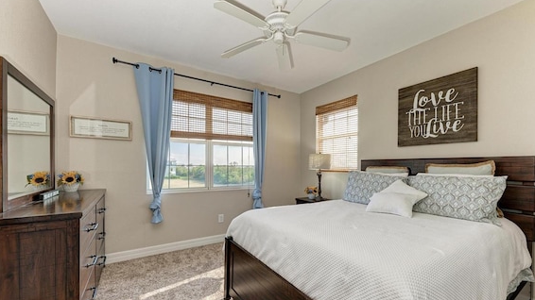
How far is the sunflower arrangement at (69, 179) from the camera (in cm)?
244.5
